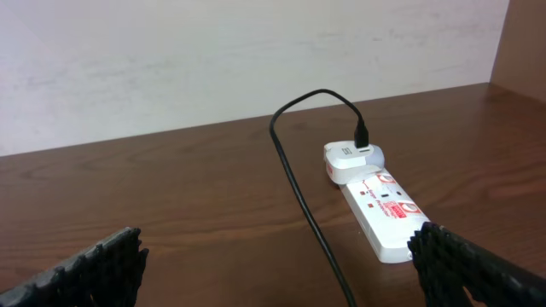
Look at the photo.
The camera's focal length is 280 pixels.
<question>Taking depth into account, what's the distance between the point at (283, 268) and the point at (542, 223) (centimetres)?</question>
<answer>27 centimetres</answer>
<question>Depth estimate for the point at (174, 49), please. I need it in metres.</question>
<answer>0.54 metres</answer>
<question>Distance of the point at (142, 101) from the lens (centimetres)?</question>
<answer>58 centimetres</answer>
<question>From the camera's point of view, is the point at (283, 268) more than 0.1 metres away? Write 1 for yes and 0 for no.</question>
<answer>1</answer>
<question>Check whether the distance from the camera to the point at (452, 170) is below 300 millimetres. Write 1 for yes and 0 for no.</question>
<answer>0</answer>
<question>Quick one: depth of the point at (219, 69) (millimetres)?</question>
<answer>569 millimetres</answer>
